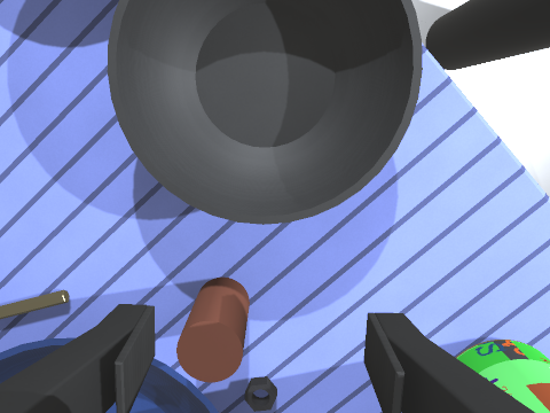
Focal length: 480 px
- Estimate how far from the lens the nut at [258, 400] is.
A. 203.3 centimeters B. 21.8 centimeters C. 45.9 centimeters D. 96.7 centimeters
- B
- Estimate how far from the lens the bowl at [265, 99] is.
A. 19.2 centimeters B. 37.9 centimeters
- A
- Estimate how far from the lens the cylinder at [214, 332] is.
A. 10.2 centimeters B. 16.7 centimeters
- B
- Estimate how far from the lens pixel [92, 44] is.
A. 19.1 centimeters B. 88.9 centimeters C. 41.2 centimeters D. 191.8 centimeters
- A
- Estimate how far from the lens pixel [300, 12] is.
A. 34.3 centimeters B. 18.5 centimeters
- B
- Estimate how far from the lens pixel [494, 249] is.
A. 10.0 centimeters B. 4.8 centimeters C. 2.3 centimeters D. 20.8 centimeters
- D
